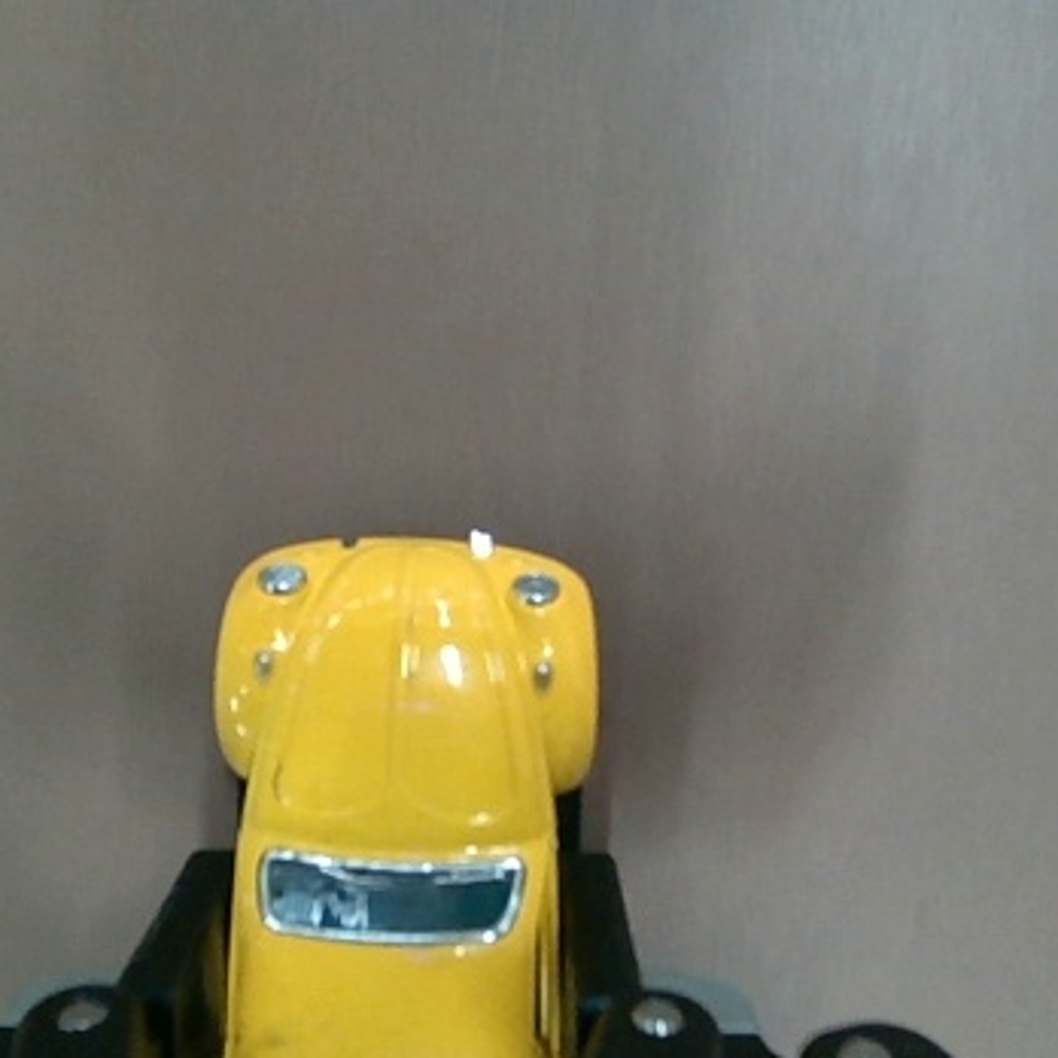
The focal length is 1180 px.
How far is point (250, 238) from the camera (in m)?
0.153
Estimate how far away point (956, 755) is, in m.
0.149
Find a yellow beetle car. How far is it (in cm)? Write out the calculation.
Position in the image: (405, 682)
Edge pixels: (234, 874), (553, 876)
Apparent size = sqrt((553 - 234)^2 + (876 - 874)^2) = 319 px
Actual size: about 3.5 cm
Depth = focal length * actual size / apparent size = 1180 * 3.5 / 319 = 12.9 cm
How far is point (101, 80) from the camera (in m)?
0.153
